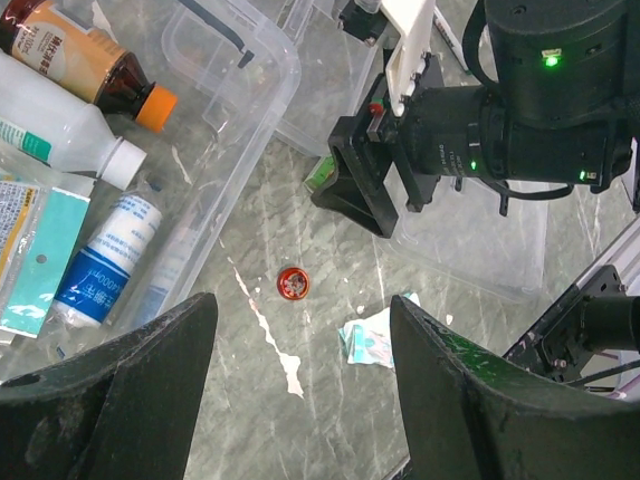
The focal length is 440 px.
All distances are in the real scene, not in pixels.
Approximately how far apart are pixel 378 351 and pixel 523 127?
20.7cm

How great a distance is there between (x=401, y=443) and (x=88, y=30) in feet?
1.27

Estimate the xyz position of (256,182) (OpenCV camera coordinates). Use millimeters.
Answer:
(-51, -46, 351)

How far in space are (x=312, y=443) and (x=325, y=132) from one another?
261 mm

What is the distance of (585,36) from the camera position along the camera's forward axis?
0.17 metres

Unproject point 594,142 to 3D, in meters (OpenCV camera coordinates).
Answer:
(0.139, -0.050, 0.221)

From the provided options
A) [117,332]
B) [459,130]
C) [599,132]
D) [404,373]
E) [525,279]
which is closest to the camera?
[404,373]

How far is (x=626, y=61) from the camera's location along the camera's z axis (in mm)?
182

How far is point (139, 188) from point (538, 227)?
449 mm

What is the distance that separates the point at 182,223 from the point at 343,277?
0.462 ft

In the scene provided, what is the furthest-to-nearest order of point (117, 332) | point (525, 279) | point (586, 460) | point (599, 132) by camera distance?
point (525, 279)
point (117, 332)
point (599, 132)
point (586, 460)

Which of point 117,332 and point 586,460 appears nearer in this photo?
point 586,460

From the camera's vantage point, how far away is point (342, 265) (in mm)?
378

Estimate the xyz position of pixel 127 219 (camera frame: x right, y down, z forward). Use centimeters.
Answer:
(-11.6, -1.2, 26.4)

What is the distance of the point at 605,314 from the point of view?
1.625 ft

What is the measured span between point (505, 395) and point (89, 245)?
25.1 centimetres

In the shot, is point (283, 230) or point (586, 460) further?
point (283, 230)

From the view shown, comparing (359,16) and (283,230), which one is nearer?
(359,16)

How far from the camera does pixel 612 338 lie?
489 mm

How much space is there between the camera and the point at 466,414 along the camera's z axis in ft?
0.24

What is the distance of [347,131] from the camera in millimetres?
254

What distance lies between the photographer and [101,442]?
0.233ft

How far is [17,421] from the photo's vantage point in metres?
0.05
